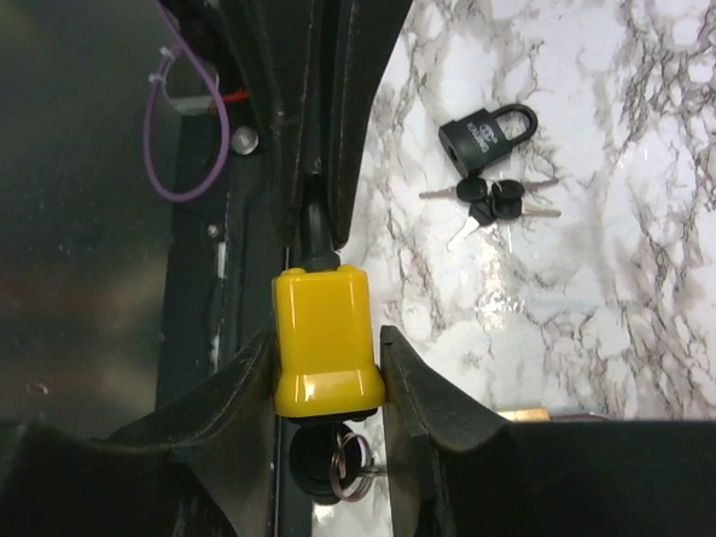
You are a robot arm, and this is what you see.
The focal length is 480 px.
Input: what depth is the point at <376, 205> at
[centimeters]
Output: 46.8 cm
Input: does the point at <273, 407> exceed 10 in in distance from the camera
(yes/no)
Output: No
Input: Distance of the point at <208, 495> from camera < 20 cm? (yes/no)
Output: Yes
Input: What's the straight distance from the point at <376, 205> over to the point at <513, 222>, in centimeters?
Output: 13.1 cm
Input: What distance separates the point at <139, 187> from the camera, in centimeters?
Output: 51.2 cm
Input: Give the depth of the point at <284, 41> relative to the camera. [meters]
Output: 0.096 m
